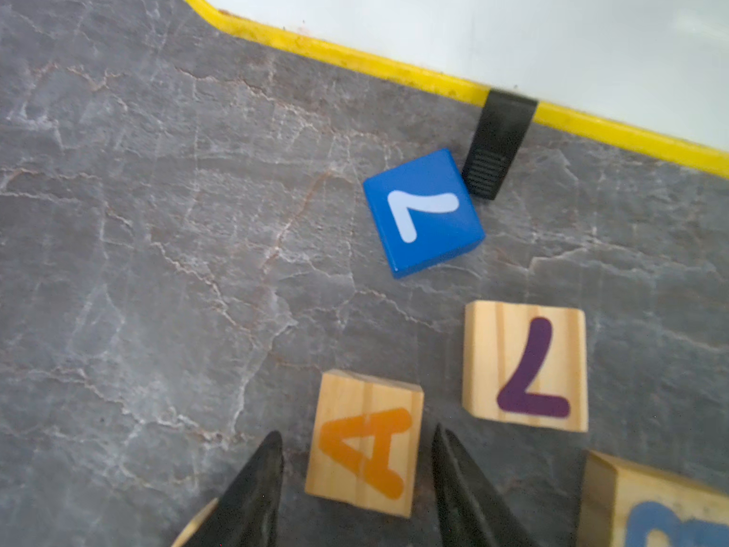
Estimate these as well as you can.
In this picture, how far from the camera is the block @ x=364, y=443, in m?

0.086 meters

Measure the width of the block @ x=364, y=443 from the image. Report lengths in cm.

2.9 centimeters

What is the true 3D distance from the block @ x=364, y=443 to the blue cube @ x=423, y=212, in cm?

6.3 centimeters

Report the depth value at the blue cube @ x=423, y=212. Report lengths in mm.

96 millimeters

